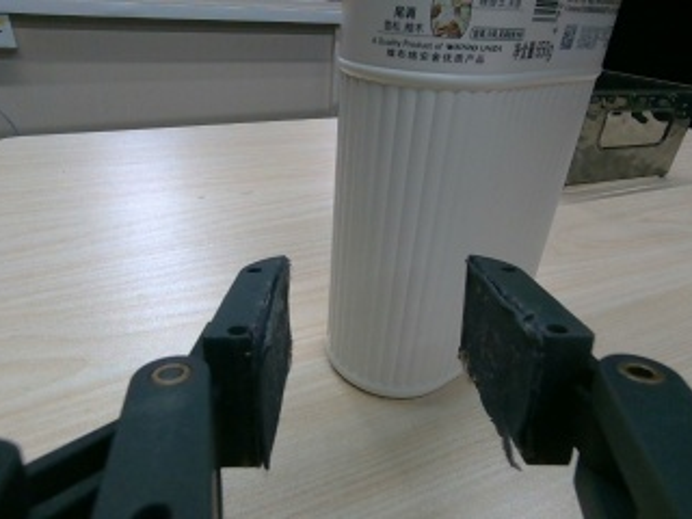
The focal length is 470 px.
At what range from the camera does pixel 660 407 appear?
0.058 m

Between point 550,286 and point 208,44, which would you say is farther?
point 208,44

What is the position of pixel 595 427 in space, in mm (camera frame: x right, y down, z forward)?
(36, 24, 67)

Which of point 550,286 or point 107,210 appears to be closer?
point 550,286

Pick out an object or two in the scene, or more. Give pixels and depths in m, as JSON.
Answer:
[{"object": "ribbed white bottle", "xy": [457, 206], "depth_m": 0.141}]

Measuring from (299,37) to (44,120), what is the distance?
2.718ft

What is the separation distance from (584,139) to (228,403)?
0.372 meters

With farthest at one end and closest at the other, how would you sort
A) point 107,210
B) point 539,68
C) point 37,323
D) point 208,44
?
point 208,44
point 107,210
point 37,323
point 539,68

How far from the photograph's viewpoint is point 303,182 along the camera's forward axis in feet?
1.210

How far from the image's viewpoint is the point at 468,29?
0.115 metres

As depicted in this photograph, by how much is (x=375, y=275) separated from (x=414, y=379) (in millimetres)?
46

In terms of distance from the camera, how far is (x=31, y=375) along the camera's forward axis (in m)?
0.179

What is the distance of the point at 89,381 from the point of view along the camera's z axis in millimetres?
178

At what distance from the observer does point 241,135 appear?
0.470 metres

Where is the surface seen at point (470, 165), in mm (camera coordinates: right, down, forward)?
(36, -27, 135)

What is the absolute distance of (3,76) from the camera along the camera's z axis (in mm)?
1258

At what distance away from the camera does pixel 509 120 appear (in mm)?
131
